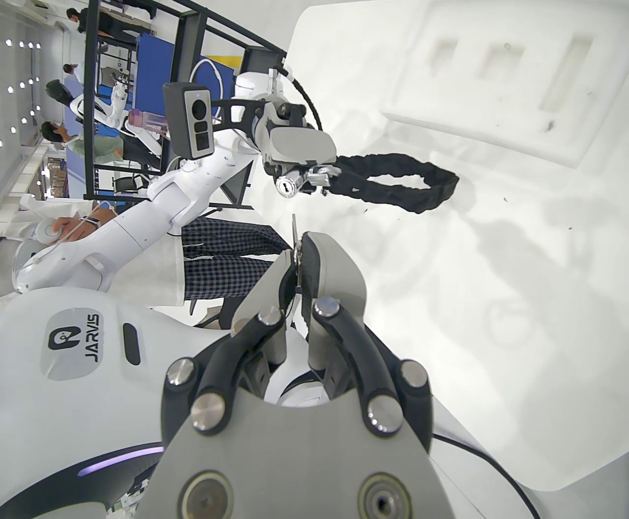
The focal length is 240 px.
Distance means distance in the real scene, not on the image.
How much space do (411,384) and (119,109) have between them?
9.530ft

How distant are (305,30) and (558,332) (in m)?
0.85

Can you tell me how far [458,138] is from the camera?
372 millimetres

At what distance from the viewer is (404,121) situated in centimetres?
40.9

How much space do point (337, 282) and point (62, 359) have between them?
0.32 m

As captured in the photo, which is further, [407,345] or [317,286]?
[407,345]

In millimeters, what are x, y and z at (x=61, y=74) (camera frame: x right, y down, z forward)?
(-4047, -2865, 3414)

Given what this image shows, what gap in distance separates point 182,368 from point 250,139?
30.3cm

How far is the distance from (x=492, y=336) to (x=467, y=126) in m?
0.32

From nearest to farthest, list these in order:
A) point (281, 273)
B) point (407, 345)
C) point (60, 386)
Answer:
point (281, 273) → point (60, 386) → point (407, 345)

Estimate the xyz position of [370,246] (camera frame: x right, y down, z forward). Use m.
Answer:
(0.135, -0.003, 0.505)

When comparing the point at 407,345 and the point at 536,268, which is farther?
the point at 407,345

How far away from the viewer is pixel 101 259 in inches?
18.61

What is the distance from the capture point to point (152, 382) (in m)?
0.29

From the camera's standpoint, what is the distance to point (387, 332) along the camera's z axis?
0.48 metres

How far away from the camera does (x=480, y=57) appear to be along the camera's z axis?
31.3cm

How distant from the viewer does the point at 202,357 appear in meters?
0.07

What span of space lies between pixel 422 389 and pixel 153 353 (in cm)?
37.5

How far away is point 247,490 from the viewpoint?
4.5 cm

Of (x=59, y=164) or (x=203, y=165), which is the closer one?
(x=203, y=165)

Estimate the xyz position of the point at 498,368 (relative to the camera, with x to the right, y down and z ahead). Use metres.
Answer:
(0.297, 0.187, 0.342)

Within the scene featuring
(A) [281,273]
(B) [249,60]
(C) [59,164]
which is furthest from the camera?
(C) [59,164]

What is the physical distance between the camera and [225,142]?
0.38 meters
